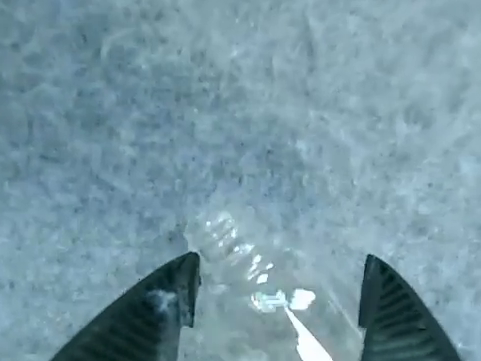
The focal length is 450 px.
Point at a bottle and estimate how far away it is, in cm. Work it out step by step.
Pixel: (274, 321)
Opposite edges: (223, 359), (322, 274)
Size in the image = √((322 - 223)² + (359 - 274)²) = 130 px
Real size ≈ 4.5 cm
Distance from the camera = focal length × real size / size in the image = 450 × 4.5 / 130 = 15.6 cm
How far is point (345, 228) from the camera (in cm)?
14.3
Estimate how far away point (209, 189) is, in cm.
13.8
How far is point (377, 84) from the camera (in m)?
0.133
